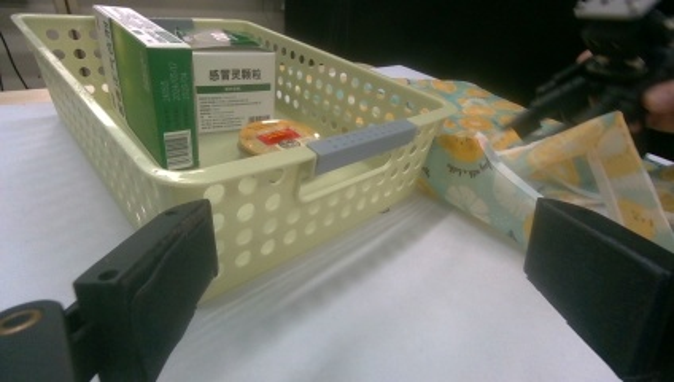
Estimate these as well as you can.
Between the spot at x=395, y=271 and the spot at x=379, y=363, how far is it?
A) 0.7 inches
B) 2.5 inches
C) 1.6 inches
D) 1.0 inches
B) 2.5 inches
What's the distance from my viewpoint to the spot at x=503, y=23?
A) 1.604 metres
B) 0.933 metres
B) 0.933 metres
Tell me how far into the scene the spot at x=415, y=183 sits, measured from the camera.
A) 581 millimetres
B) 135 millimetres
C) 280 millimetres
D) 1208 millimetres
C) 280 millimetres
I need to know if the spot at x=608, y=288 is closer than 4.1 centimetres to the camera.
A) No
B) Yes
A) No
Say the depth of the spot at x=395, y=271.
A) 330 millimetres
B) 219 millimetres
B) 219 millimetres
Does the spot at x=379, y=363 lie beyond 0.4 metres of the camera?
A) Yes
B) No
B) No
